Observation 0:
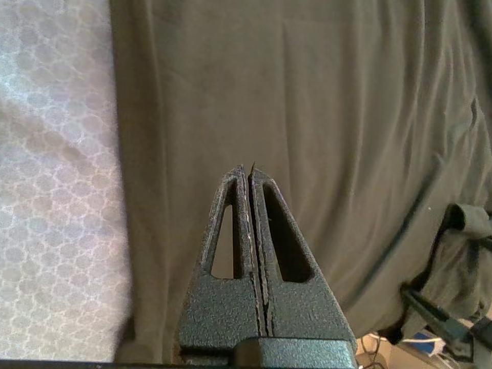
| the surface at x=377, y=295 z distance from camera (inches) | 11.4 |
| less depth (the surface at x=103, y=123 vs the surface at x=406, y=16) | surface at x=103, y=123 |
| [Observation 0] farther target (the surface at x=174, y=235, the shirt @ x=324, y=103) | shirt @ x=324, y=103 |
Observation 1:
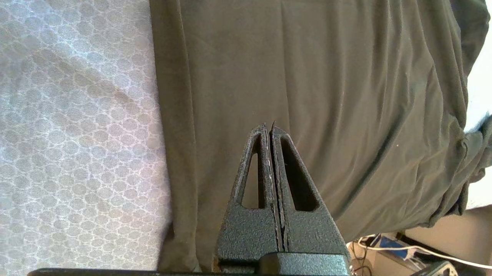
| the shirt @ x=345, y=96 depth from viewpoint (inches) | 8.7 |
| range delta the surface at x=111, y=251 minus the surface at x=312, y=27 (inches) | -1.4 |
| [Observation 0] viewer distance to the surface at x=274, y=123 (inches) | 7.3 |
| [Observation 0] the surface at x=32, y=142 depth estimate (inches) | 4.8 |
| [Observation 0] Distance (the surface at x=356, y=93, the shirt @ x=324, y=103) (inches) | 1.1 |
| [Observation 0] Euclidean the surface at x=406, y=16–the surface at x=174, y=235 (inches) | 8.2 |
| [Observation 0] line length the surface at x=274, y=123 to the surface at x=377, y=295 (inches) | 7.5 |
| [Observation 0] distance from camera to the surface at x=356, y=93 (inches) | 8.5 |
